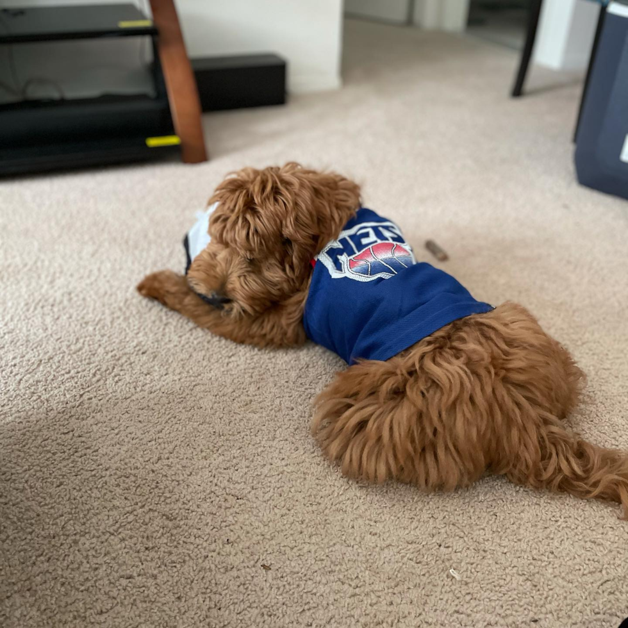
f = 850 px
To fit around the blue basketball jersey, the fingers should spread 0.3 m.
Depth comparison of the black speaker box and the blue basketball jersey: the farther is the black speaker box.
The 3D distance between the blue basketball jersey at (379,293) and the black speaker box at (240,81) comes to 1.5 m.
